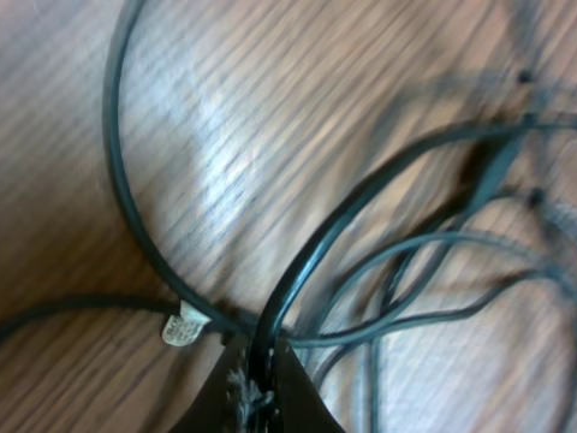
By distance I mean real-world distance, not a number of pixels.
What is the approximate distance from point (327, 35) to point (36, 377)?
0.128 m

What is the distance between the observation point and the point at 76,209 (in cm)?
10.0

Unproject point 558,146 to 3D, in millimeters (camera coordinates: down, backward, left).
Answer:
(-27, -157, -105)

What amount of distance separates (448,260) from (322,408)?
0.320 feet

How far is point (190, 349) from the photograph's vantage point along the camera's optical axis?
115 mm

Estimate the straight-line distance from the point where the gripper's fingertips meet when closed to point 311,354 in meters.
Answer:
0.037

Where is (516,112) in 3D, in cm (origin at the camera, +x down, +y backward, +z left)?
(-3.8, -14.8, -8.4)

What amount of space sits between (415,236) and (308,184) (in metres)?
0.044

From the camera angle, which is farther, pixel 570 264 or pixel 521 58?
pixel 570 264

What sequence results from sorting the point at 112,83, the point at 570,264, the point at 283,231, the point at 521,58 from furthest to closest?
the point at 570,264 > the point at 521,58 > the point at 283,231 > the point at 112,83

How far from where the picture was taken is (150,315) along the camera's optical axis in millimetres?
110

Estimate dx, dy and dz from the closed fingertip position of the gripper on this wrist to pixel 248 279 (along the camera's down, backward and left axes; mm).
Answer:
(-15, -24, 6)

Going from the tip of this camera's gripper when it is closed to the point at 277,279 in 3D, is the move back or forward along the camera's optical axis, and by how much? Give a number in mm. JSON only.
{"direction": "forward", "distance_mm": 27}

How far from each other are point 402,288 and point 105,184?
101 mm

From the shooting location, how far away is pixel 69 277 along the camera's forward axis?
0.101m

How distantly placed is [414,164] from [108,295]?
105 mm

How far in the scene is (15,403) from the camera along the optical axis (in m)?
0.100

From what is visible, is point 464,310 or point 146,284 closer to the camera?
point 146,284

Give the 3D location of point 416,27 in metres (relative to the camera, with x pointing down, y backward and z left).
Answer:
(-0.062, -0.130, -0.042)

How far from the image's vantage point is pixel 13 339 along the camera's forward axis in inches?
3.86

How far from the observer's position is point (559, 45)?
15.2cm

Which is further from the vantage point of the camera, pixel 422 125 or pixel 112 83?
pixel 422 125

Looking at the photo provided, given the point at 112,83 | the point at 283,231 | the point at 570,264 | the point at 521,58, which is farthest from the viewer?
the point at 570,264

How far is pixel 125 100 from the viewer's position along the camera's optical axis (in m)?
0.102

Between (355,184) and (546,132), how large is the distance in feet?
0.277

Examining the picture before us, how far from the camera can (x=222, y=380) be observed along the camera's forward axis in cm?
6.8

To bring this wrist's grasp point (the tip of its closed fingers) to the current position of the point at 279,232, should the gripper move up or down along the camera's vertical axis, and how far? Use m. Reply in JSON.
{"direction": "up", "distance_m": 0.029}
